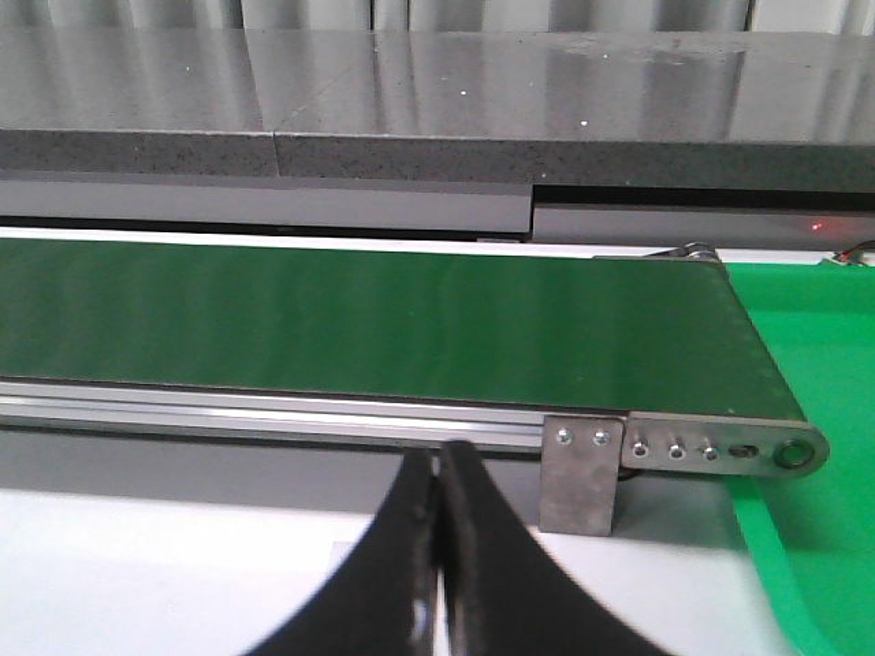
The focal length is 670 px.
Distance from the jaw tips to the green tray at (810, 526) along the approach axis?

Approximately 157 millimetres.

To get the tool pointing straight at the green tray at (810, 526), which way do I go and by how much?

You'd go 172 millimetres right and 132 millimetres down.

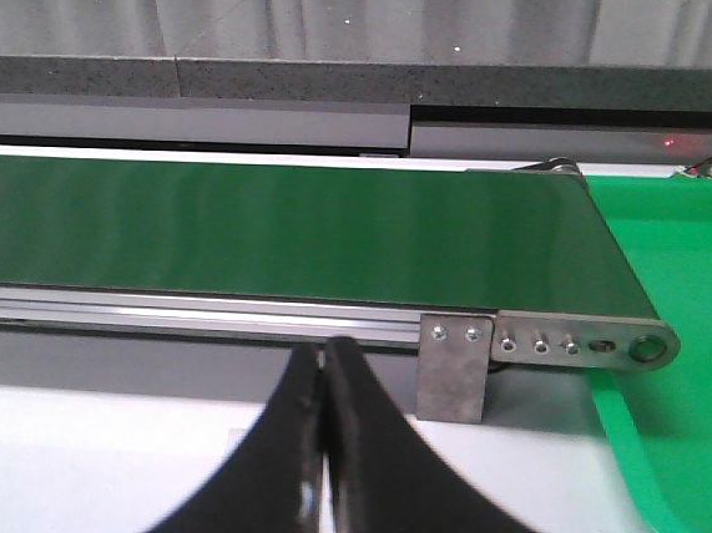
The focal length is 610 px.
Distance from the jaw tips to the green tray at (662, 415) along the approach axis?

Approximately 158 millimetres.

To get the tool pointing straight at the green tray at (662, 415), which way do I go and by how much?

You'd go 173 millimetres right and 132 millimetres down.

